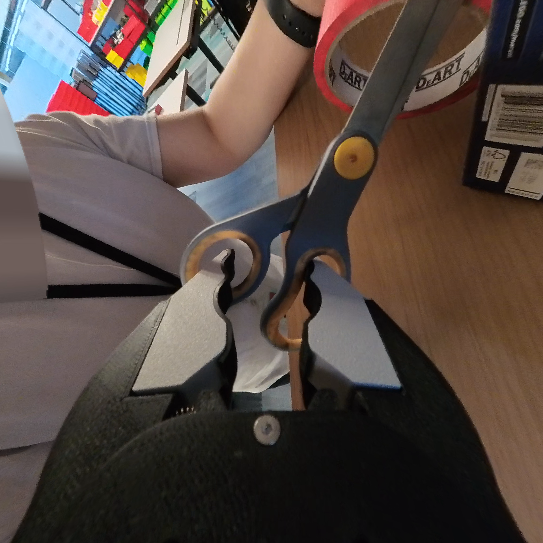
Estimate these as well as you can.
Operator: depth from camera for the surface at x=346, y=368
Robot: 2.6 in
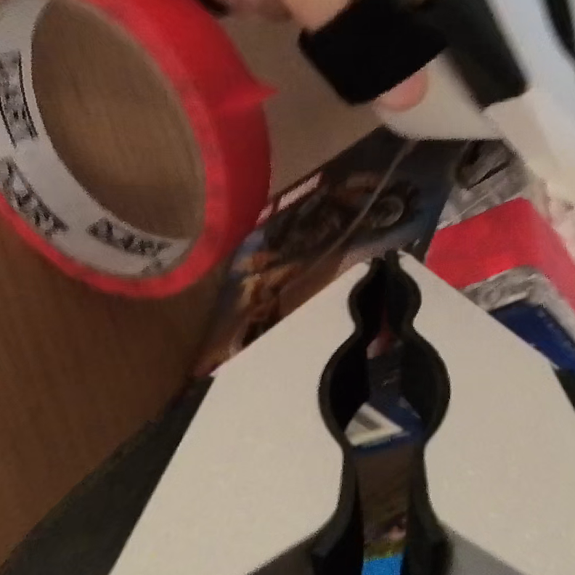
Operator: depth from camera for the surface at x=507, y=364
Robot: 3.7 in
